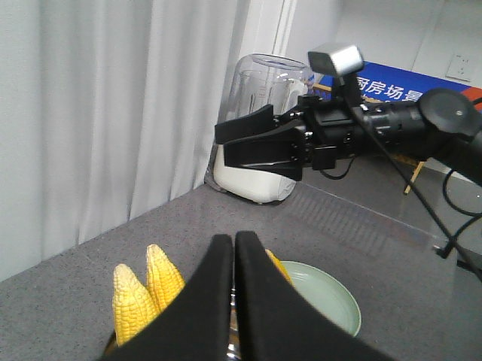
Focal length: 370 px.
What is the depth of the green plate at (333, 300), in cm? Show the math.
Actual span ≈ 17.0 cm
Endpoints: (284, 261), (361, 322)
Span in pixels = √((361 - 284)² + (322 - 261)²) = 98 px
Depth = focal length · actual span / span in pixels = 370 · 17.0 / 98 = 64.2 cm
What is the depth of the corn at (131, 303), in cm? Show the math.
Actual span ≈ 4.0 cm
Endpoints: (112, 305), (152, 301)
Span in pixels = √((152 - 112)² + (305 - 301)²) = 40 px
Depth = focal length · actual span / span in pixels = 370 · 4.0 / 40 = 37.0 cm
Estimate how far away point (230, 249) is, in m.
0.103
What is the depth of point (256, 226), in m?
0.890
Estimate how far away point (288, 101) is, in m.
0.952
